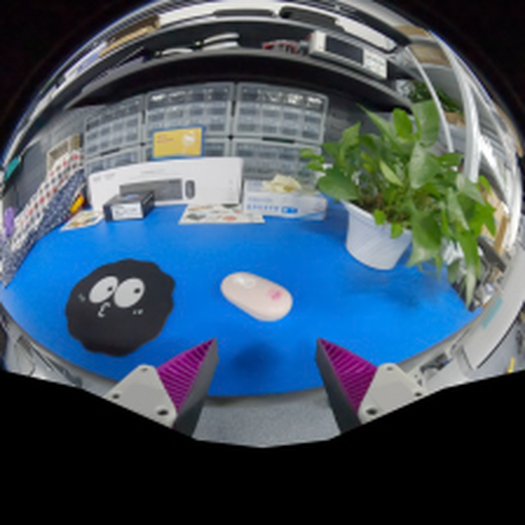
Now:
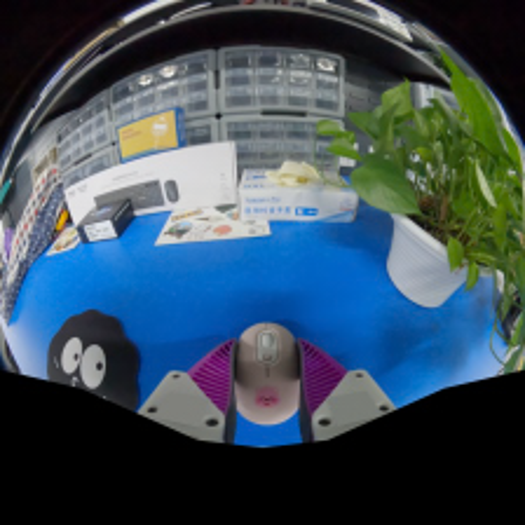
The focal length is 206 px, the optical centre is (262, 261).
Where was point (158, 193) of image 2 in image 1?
[178, 189]
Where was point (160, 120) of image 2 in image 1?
[189, 133]
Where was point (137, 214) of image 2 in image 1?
[157, 204]
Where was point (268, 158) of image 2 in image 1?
[263, 173]
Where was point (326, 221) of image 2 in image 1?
[304, 218]
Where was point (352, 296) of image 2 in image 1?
[320, 257]
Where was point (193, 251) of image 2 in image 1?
[210, 229]
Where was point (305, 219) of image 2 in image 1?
[288, 215]
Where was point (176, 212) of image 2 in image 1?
[192, 205]
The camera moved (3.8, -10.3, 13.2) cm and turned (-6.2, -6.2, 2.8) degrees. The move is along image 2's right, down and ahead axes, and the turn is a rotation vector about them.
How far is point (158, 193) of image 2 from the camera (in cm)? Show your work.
Match in image 1: (178, 189)
Lens distortion: too large to triangulate
Depth ≈ 40.1 cm
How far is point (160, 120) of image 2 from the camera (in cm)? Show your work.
Match in image 1: (189, 133)
Lens distortion: too large to triangulate
Depth ≈ 29.6 cm
